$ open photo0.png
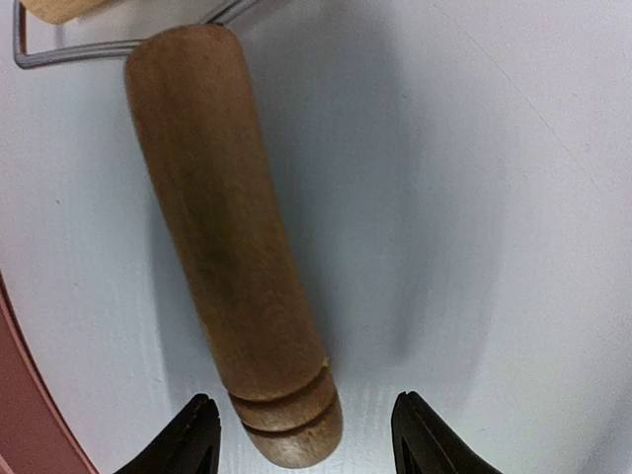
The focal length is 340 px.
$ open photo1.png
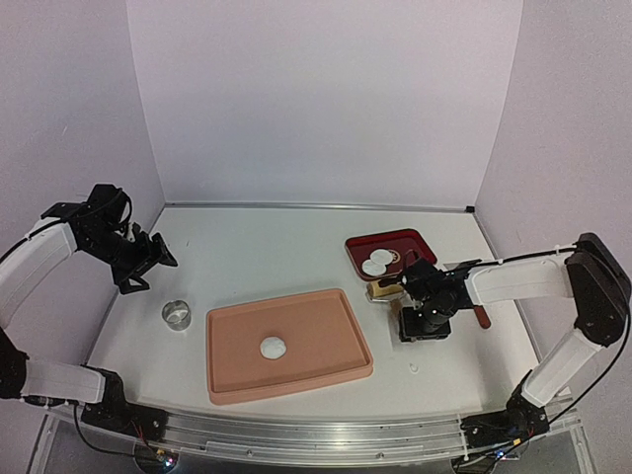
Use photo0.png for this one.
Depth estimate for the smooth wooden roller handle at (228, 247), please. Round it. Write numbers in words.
eight centimetres

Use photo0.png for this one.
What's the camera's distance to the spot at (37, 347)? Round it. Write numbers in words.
eleven centimetres

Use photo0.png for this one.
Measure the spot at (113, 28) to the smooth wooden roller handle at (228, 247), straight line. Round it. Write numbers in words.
eight centimetres

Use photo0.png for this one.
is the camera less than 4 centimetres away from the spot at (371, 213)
no

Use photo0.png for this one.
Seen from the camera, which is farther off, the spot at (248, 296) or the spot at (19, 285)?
the spot at (19, 285)

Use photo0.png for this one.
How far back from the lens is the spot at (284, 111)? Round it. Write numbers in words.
nine centimetres

